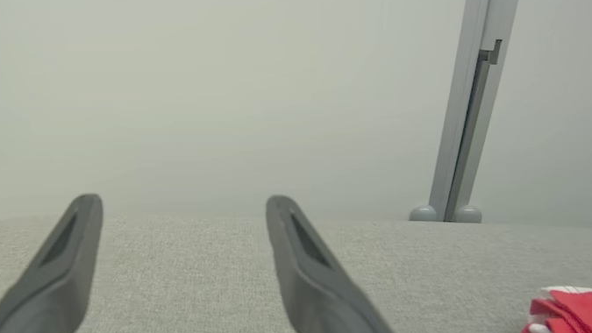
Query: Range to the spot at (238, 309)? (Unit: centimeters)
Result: I'd estimate 31.0 centimeters.
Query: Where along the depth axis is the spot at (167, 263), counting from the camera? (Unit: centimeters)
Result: Estimated at 36.4 centimeters.
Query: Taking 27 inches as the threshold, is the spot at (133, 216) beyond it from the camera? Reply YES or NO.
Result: NO
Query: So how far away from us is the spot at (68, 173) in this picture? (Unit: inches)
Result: 28.7 inches from the camera.
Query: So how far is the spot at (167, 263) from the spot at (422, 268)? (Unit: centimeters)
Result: About 21.2 centimeters, straight-line.
